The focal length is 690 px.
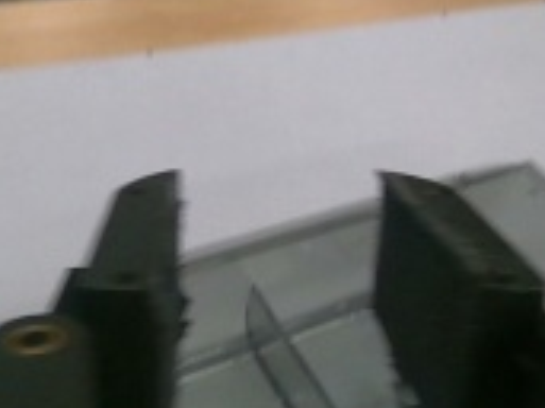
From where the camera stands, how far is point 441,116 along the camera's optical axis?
0.38m

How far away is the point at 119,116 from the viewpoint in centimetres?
32.9

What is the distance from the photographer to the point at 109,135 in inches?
12.51

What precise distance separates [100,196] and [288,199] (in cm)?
8.2

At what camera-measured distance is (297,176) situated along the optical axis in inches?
12.62

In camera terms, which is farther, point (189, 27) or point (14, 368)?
point (189, 27)

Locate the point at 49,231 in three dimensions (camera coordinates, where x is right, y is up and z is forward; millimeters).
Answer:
(-90, -11, 271)

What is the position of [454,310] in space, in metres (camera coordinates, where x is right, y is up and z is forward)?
(0.021, -0.013, 0.084)

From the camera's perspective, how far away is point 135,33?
422 millimetres

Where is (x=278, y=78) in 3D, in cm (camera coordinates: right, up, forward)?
(0.2, 6.7, 37.5)

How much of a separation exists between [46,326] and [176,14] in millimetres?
397

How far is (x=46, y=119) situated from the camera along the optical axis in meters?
0.32

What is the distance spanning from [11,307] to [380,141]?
19.5 cm

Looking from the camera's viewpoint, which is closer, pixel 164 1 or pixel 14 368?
pixel 14 368

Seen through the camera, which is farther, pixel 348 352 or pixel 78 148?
pixel 78 148

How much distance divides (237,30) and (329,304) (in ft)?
0.77

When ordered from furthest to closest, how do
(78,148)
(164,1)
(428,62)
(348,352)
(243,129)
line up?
(164,1), (428,62), (243,129), (78,148), (348,352)

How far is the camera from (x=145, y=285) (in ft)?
0.25

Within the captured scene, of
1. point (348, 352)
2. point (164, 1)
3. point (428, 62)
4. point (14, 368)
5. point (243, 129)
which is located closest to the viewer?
point (14, 368)

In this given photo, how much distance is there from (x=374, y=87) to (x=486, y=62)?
84 mm

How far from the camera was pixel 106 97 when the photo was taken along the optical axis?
0.34 metres

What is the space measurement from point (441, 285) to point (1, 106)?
0.921 feet

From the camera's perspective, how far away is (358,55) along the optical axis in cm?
40.4
